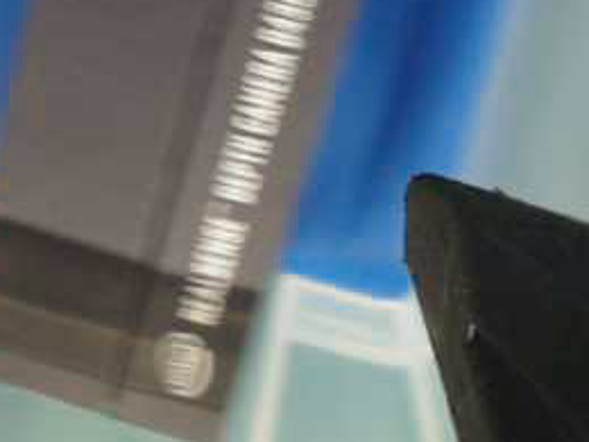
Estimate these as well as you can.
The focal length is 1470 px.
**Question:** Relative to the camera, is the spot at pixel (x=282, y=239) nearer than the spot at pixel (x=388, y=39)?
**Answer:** yes

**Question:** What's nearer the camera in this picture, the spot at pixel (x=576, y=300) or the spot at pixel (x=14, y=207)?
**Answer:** the spot at pixel (x=576, y=300)

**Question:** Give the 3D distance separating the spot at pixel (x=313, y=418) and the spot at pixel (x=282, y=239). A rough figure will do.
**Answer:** approx. 6in

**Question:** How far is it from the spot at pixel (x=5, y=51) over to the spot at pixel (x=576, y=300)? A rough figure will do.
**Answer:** approx. 9in

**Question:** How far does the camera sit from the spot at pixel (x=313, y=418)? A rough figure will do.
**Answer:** approx. 16in

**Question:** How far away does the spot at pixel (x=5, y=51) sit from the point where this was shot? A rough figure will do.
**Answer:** approx. 13in

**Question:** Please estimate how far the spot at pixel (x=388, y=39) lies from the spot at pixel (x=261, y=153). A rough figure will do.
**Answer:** approx. 4in

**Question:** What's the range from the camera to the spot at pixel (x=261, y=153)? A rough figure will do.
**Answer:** approx. 10in

